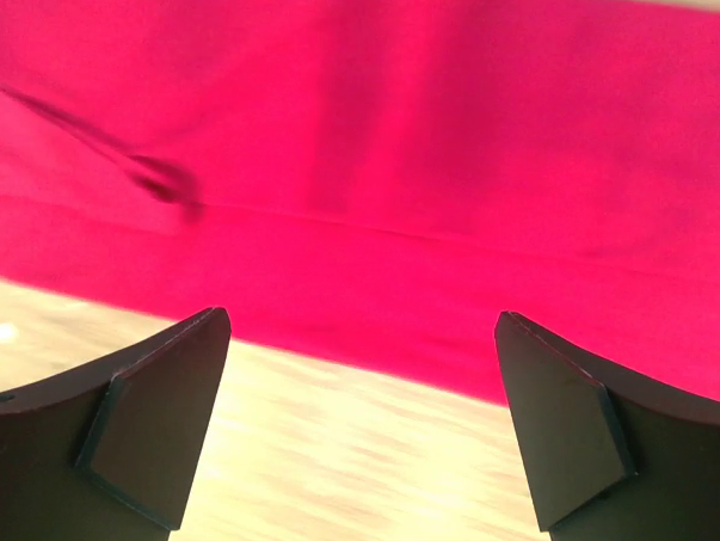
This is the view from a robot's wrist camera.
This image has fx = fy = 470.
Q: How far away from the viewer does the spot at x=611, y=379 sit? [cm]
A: 8.8 cm
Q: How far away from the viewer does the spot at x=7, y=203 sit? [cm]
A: 27.4 cm
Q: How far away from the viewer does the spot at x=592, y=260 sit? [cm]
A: 22.5 cm
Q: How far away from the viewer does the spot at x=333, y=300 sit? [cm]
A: 25.8 cm
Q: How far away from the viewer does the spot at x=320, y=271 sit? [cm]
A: 25.3 cm
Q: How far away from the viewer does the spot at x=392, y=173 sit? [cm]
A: 22.5 cm
